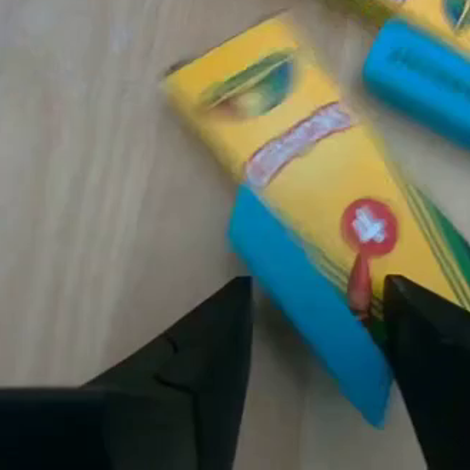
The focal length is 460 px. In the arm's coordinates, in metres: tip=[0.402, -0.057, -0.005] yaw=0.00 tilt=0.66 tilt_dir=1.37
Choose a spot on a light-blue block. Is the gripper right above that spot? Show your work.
Light-blue block: pixel (309, 299)
Spot straight below the gripper: (316, 294)
Error right in the image ≈ -0.005 m
Error up in the image ≈ -0.003 m
Image right, in the arm's axes = (cos(yaw), sin(yaw)) = (cos(0.00), sin(0.00)) = (1.000, 0.000)
Image up, in the arm's axes = (-sin(yaw), cos(yaw)) = (0.000, 1.000)
Move = error right × image right + error up × image up = -0.005 × (1.000, 0.000) + (-0.003) × (0.000, 1.000) = (-0.005, -0.003) m
Goal = tip + move = (0.402, -0.057) + (-0.005, -0.003) = (0.397, -0.060) m
Length of the move = √((-0.005)² + (-0.003)²) = 0.006 m
Lined up (within 0.02 m)? 0.006 < 0.02, so yes
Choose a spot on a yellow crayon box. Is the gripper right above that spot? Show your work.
Yellow crayon box: pixel (256, 96)
Spot straight below the gripper: (316, 294)
Error right in the image ≈ -0.016 m
Error up in the image ≈ 0.044 m
Image right, in the arm's axes = (cos(yaw), sin(yaw)) = (cos(0.00), sin(0.00)) = (1.000, 0.000)
Image up, in the arm's axes = (-sin(yaw), cos(yaw)) = (0.000, 1.000)
Move = error right × image right + error up × image up = -0.016 × (1.000, 0.000) + 0.044 × (0.000, 1.000) = (-0.016, 0.044) m
Goal = tip + move = (0.402, -0.057) + (-0.016, 0.044) = (0.386, -0.013) m
Length of the move = √((-0.016)² + 0.044²) = 0.047 m
Lined up (within 0.02 m)? 0.047 ≥ 0.02, so no
